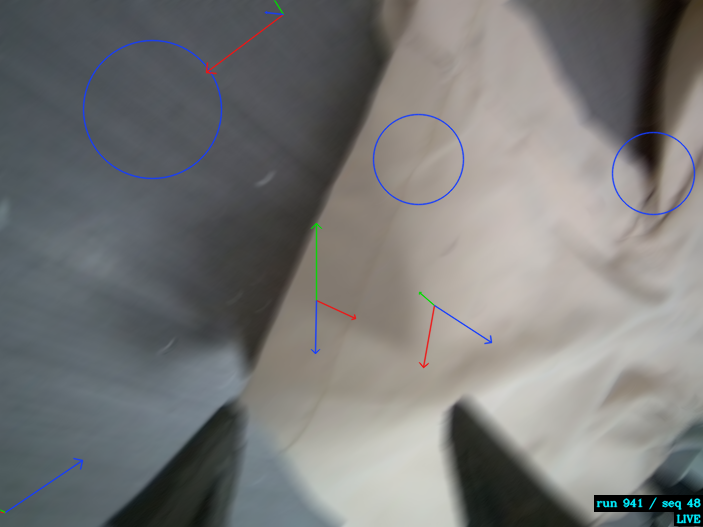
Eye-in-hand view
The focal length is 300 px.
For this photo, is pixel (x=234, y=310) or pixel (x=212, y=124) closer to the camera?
Pixel (x=212, y=124)
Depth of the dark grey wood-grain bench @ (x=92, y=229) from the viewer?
82mm
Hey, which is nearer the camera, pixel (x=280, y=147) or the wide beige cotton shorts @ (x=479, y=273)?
Pixel (x=280, y=147)
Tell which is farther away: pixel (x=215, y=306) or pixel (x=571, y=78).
Pixel (x=571, y=78)
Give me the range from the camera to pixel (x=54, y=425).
95mm
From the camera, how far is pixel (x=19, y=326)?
82mm
